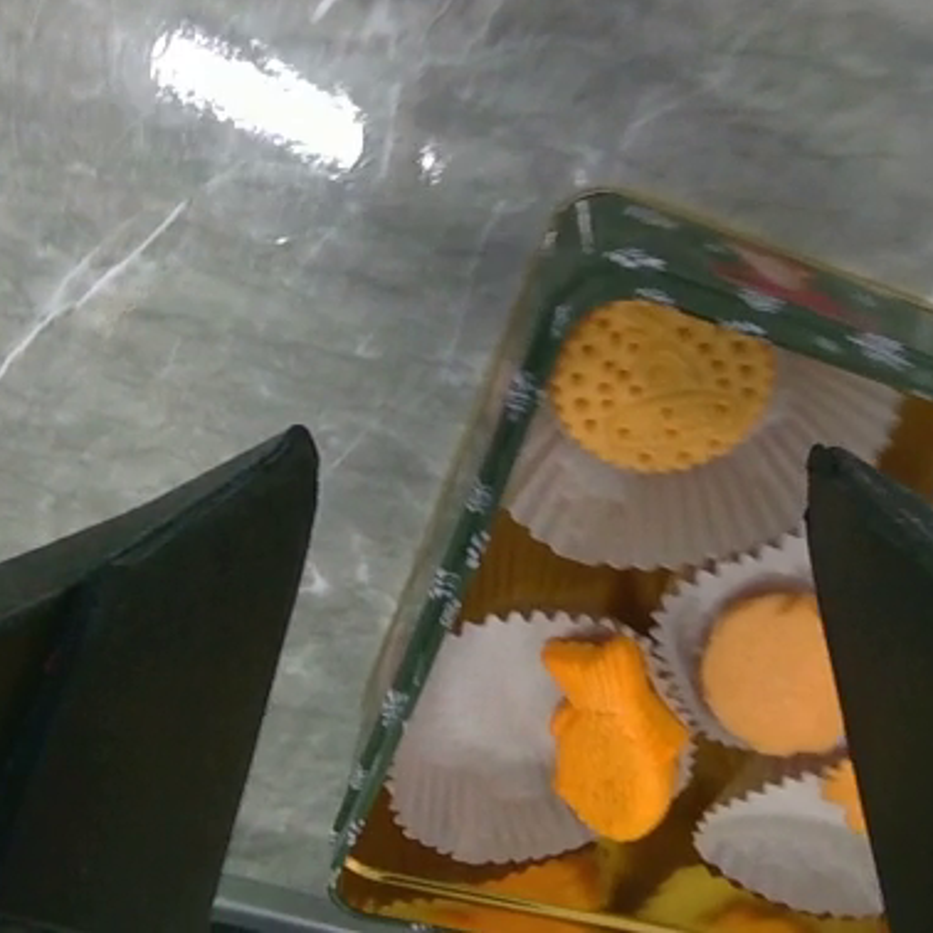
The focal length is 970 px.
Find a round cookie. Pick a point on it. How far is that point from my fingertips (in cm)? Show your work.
Where the fingertips would meet: at (558, 461), depth ≈ 14.9 cm
Round cookie: at (766, 684), depth ≈ 23.7 cm
Ahead = object depth - fingertip depth = 23.7 - 14.9 = 8.8 cm
Right of the fingertips ≈ 4.8 cm
Down from the fingertips ≈ 6.6 cm
Straight-line distance = √(ahead² + right² + down²) = √(8.8² + 4.8² + 6.6²) = 12.0 cm
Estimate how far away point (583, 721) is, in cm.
24.2
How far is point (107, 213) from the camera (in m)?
0.202
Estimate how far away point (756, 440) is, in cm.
21.4
